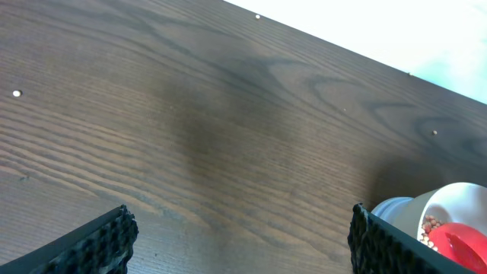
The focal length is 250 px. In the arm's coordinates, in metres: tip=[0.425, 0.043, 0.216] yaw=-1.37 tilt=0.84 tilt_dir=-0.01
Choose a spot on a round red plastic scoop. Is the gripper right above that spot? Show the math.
Round red plastic scoop: at (459, 240)
Going straight down, the gripper lands at: (201, 229)
Offset right in the picture: about 0.278 m
Offset up in the picture: about -0.010 m
Picture right, in the arm's axes = (cos(yaw), sin(yaw)) = (cos(-1.37), sin(-1.37)) = (0.199, -0.980)
Picture up, in the arm's axes = (-sin(yaw), cos(yaw)) = (0.980, 0.199)
Move = offset right * picture right + offset up * picture up = 0.278 * (0.199, -0.980) + (-0.010) * (0.980, 0.199) = (0.046, -0.274) m
Target = tip + move = (0.425, 0.043) + (0.046, -0.274) = (0.471, -0.231) m
Length of the move = sqrt(0.046^2 + (-0.274)^2) = 0.278 m
Lined up (within 0.02 m)? 0.278 >= 0.02, so no
